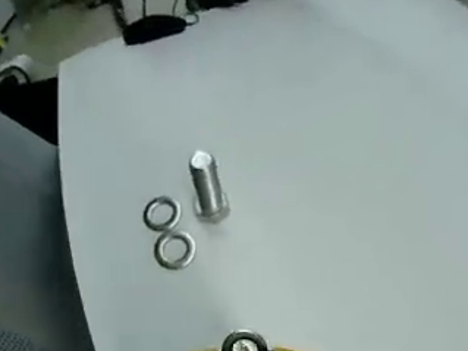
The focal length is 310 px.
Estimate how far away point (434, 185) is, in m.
0.28
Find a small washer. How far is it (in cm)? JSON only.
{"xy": [175, 265], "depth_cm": 25.3}
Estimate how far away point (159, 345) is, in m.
0.22
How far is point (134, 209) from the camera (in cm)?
28.6
